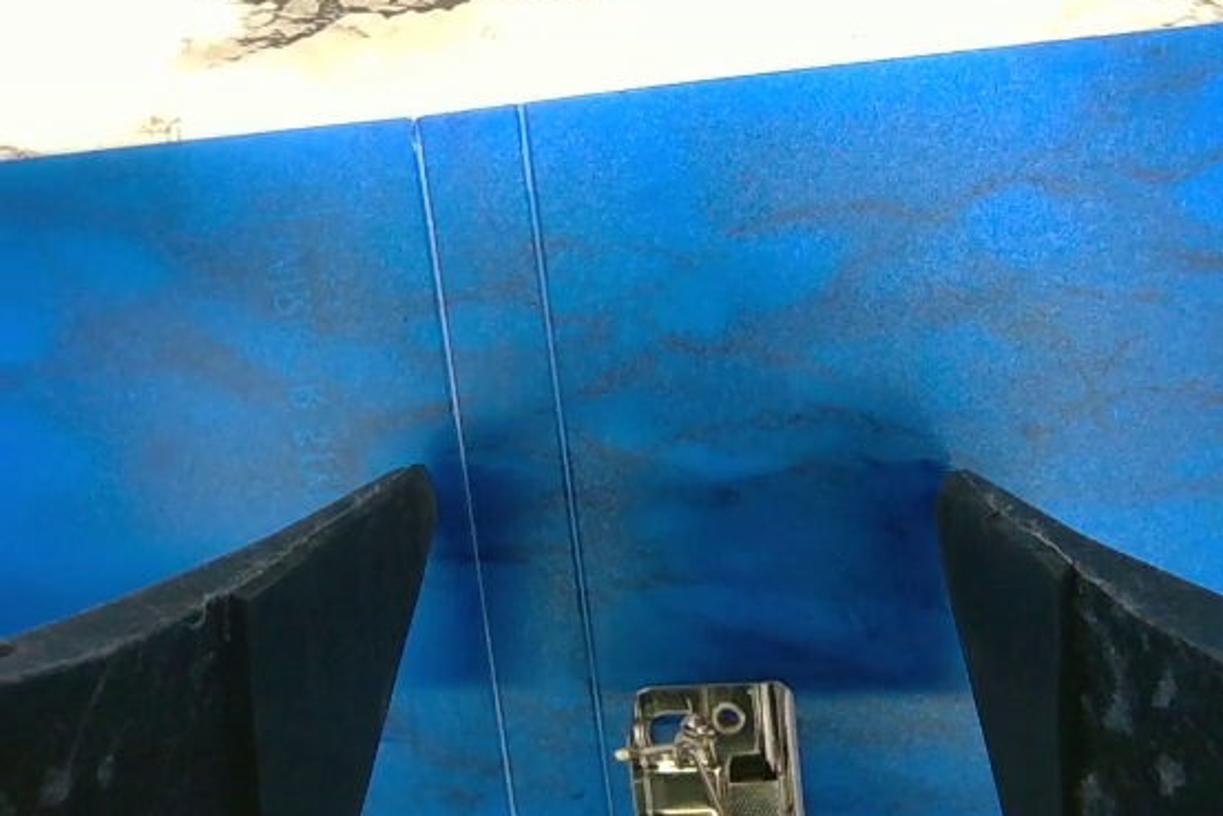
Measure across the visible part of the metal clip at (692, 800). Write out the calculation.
Physical size: about 3.0 cm
Opposite edges: (635, 805), (798, 791)
Size in the image = sqrt((798 - 635)^2 + (805 - 791)^2) = 164 px
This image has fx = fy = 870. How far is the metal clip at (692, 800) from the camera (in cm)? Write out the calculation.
Distance from the camera = focal length * physical size / size in the image = 870 * 3.0 / 164 = 15.9 cm
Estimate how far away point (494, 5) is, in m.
0.145
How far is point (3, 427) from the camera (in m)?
0.158
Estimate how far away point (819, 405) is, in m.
0.151
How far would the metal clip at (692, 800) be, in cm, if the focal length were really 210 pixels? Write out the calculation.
Distance from the camera = focal length * physical size / size in the image = 210 * 3.0 / 164 = 3.8 cm
